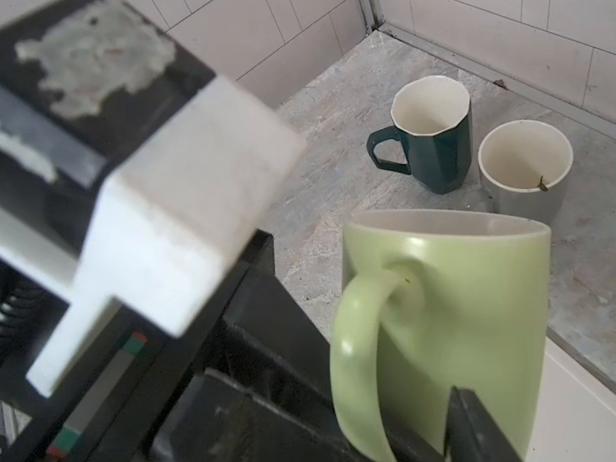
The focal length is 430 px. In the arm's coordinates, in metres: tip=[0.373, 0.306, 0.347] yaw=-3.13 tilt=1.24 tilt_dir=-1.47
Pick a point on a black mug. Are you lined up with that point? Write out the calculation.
Black mug: at (433, 142)
Where the gripper would land if lowered straight down: (377, 456)
Offset right in the image ≈ 0.036 m
Offset up in the image ≈ 0.291 m
Image right, in the arm's axes = (cos(yaw), sin(yaw)) = (cos(-3.13), sin(-3.13)) = (-1.000, -0.012)
Image up, in the arm's axes = (-sin(yaw), cos(yaw)) = (0.012, -1.000)
Move = offset right × image right + offset up × image up = 0.036 × (-1.000, -0.012) + 0.291 × (0.012, -1.000) = (-0.033, -0.291) m
Goal = tip + move = (0.373, 0.306) + (-0.033, -0.291) = (0.340, 0.015) m
Distance to move = √((-0.033)² + (-0.291)²) = 0.293 m
Lined up (within 0.02 m)? 0.293 ≥ 0.02, so no
